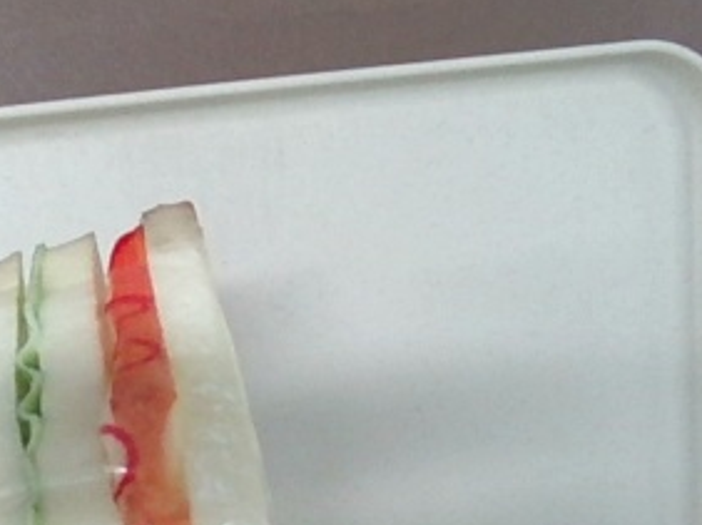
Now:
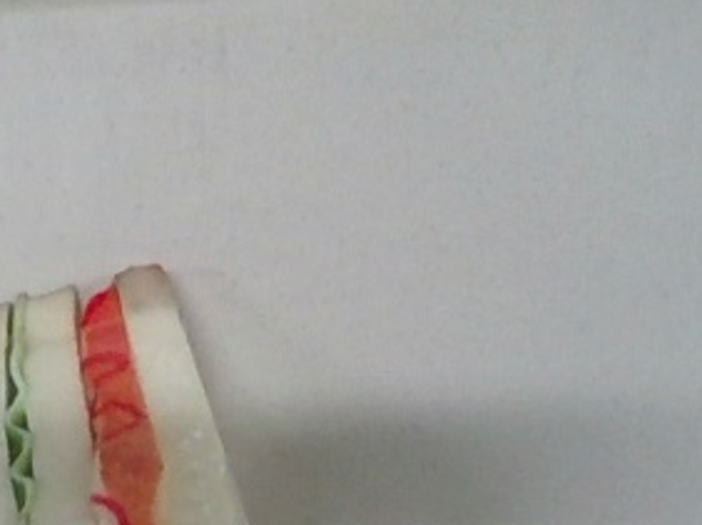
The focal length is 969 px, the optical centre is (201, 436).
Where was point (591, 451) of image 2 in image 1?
[540, 421]
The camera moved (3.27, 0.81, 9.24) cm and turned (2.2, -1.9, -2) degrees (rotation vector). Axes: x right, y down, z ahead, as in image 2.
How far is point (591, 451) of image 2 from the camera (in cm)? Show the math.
Match in image 1: (540, 421)
Lens distortion: small
Corrected for the turn = (540, 421) rotated by (-2.2, 1.9, 2) degrees = (576, 471)
Disparity in y = 471 - 451 = 20 px
Pixels from centre = 471 - 436 = 35 px
Depth = (focal length * move down - pixels from centre * move ahead) / disparity = (969 * 0.81 - 35 * 9.24) / 20 = (784.89 - 323.4) / 20 = 461.49 / 20 = 23.1 cm
